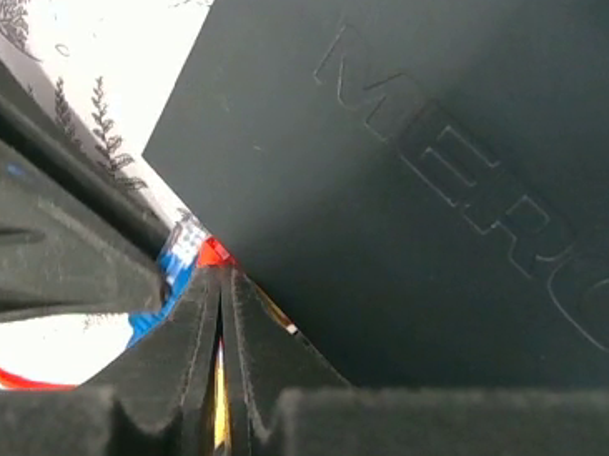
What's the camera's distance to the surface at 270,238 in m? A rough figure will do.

0.14 metres

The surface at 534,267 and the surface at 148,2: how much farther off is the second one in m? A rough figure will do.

0.04 metres

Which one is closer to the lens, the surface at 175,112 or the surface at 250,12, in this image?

The surface at 250,12

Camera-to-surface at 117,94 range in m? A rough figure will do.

0.18 metres

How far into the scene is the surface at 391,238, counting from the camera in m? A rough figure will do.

0.12 metres

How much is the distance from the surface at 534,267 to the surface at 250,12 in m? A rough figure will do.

0.07 metres

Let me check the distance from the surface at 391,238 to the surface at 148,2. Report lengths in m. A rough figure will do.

0.09 metres

